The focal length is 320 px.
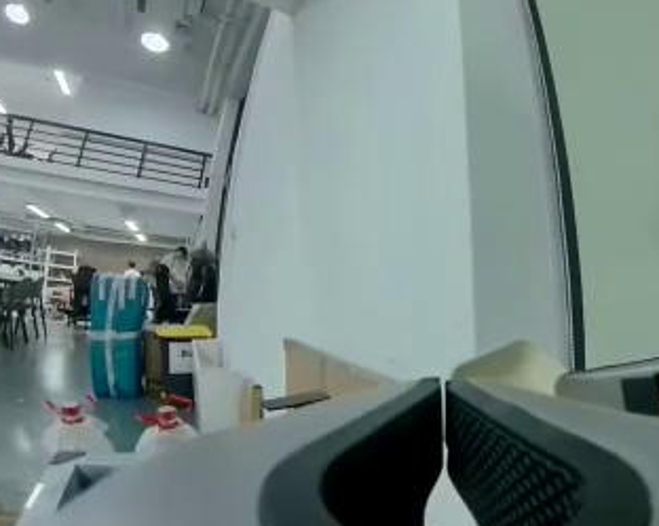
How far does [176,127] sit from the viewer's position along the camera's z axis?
6.520m

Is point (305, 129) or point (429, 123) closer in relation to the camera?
point (429, 123)

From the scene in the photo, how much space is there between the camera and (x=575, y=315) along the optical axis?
40.0 centimetres

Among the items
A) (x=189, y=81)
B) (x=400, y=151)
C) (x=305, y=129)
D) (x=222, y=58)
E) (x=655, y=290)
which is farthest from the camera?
(x=189, y=81)

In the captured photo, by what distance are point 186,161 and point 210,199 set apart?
1.227m

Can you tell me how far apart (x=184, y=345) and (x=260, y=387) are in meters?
1.362

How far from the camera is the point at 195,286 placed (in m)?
4.922

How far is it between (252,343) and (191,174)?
20.118 ft

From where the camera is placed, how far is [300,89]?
124.2 cm

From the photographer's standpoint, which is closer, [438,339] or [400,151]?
[438,339]

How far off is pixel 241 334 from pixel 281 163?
92.1 cm

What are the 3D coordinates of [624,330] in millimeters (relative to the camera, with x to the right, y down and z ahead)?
(413, 116, 329)

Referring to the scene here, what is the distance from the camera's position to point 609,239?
1.162 feet

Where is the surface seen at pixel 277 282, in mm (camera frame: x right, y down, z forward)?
(-183, 67, 1177)

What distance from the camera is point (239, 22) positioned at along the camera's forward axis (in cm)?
456.8

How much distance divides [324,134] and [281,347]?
26.98 inches

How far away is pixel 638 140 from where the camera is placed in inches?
11.92

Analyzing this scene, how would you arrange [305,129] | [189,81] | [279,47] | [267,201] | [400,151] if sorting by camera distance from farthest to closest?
[189,81], [279,47], [267,201], [305,129], [400,151]

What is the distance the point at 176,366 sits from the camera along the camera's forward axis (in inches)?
94.17

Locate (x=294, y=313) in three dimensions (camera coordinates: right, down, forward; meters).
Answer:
(-0.104, 0.148, 0.976)

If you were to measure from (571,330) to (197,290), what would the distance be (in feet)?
16.643

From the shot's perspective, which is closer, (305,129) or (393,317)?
(393,317)

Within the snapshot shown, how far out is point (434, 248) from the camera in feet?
1.301
